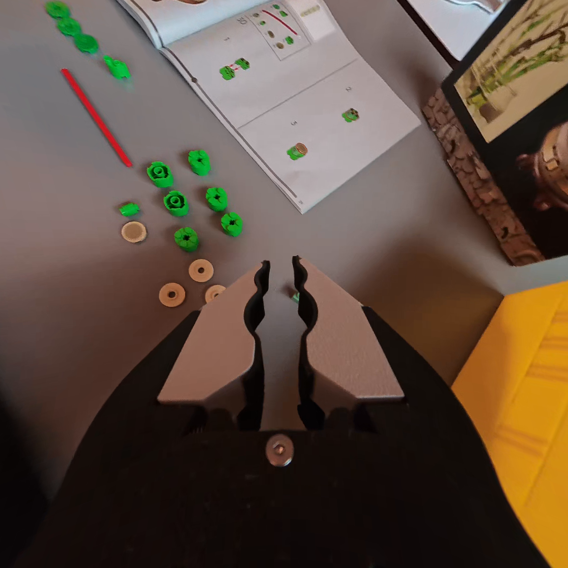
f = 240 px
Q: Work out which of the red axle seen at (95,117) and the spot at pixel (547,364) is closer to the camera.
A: spot at pixel (547,364)
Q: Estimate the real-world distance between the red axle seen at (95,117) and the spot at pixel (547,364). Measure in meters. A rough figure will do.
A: 0.36
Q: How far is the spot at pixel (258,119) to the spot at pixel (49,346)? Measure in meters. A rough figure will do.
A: 0.24
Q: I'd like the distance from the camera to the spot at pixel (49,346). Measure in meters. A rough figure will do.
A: 0.16
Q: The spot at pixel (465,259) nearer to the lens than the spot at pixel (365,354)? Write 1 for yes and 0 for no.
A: 0
